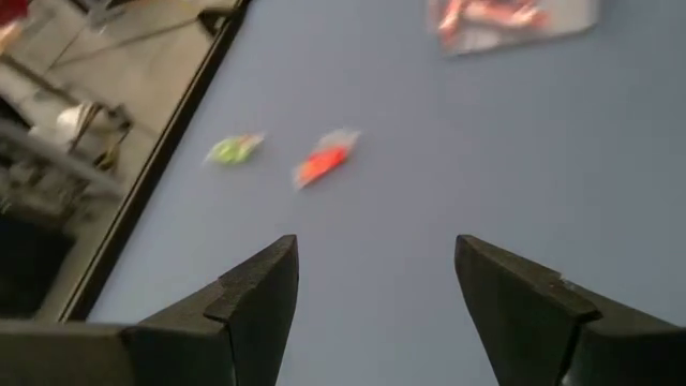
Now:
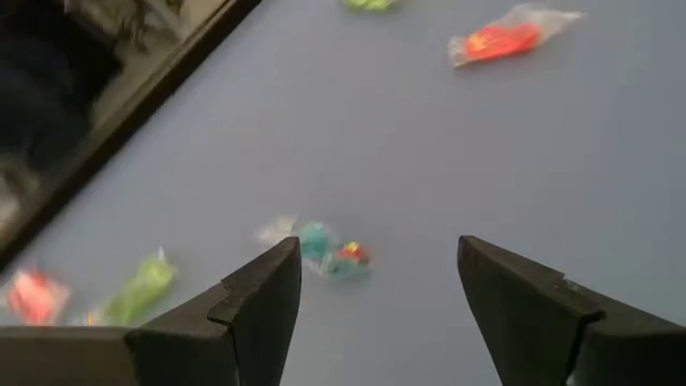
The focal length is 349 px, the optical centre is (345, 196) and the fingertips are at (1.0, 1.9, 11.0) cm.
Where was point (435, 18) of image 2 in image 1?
[280, 156]
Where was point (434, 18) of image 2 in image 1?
[279, 156]
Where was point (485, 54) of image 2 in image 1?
[316, 173]
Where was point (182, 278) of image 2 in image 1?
out of view
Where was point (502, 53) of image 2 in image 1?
[324, 170]
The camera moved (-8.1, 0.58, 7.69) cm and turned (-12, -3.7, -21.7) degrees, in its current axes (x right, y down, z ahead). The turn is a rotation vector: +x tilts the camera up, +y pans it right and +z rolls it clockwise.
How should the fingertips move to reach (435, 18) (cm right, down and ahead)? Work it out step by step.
In image 1: (280, 156)
Lens distortion: small
With the camera's turn undone = (280, 156) rotated by (12, 3.7, 21.7) degrees = (334, 63)
Parallax in x = 334 − 435 = -101 px
Pixels from centre = 334 − 345 = -11 px
Depth = (focal length × move right − pixels from centre × move ahead) ÷ parallax = (349 × (-8.1) − (-11) × 7.69) ÷ (-101) = (-2826.9 − (-84.59)) ÷ (-101) = -2742.31 ÷ (-101) = 27.2 cm
Right of the camera ≈ 7.1 cm
Down from the camera ≈ -14.0 cm
Offset = (right, down, depth) − fingertips = (7.1, -14.0, 27.2) − (1.0, 1.9, 11.0) = (6.1, -15.9, 16.2) cm
Between the fingers? no
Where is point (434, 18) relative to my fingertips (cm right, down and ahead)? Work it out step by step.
In image 1: (279, 156)
Lens distortion: small
With the camera's turn undone = (279, 156) rotated by (12, 3.7, 21.7) degrees = (333, 63)
Parallax in x = 333 − 434 = -101 px
Pixels from centre = 333 − 345 = -12 px
Depth = (focal length × move right − pixels from centre × move ahead) ÷ parallax = (349 × (-8.1) − (-12) × 7.69) ÷ (-101) = (-2826.9 − (-92.28)) ÷ (-101) = -2734.62 ÷ (-101) = 27.1 cm
Right of the camera = (x − centre x) × depth ÷ focal length = (434 − 345) × 27.1 ÷ 349 = 6.9 cm
Down from the camera = (y − centre y) × depth ÷ focal length = (18 − 196) × 27.1 ÷ 349 = -13.8 cm
Offset = (right, down, depth) − fingertips = (6.9, -13.8, 27.1) − (1.0, 1.9, 11.0) = (5.9, -15.7, 16.1) cm
Between the fingers? no
